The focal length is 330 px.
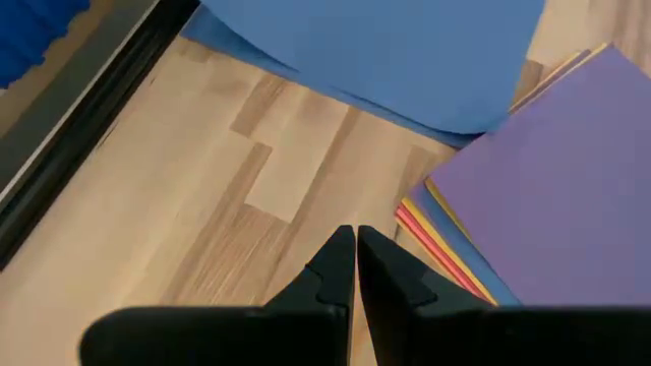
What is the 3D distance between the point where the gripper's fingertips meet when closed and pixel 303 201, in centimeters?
16.9

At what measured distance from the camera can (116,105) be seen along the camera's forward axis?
0.967ft

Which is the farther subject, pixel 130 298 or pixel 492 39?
pixel 492 39

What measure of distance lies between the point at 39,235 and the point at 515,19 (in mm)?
480

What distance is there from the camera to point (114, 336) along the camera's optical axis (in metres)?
0.034

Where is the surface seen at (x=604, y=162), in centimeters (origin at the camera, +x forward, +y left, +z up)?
(28.8, -24.5, 2.1)

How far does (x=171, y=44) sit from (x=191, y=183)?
0.487 feet

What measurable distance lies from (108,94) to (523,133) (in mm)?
376

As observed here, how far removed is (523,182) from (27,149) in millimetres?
431

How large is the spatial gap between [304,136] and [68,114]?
0.208m

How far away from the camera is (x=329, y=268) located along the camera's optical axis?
0.236 feet

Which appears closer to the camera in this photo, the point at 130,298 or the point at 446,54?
the point at 130,298

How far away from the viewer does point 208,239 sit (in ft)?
0.869

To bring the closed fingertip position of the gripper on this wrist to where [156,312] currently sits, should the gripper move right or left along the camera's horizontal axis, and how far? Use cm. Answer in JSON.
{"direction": "left", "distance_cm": 2.8}

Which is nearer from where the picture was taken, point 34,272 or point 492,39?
point 34,272

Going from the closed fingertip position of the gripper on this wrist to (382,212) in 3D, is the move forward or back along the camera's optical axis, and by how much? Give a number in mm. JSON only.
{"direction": "forward", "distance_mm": 165}

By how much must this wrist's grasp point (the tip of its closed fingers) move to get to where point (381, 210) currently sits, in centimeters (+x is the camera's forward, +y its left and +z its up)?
(16.5, -3.5, -0.2)

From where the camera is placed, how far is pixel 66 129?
0.916ft

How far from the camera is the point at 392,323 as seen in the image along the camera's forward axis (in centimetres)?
6.9

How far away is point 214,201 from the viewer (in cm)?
27.4

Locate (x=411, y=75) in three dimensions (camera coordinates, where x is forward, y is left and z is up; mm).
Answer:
(314, -79, 105)

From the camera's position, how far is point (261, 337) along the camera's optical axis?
35mm

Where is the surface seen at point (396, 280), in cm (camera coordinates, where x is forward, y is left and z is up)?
(6.8, -1.4, -1.9)

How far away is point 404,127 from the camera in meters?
0.298

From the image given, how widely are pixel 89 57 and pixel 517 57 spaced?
16.34 inches
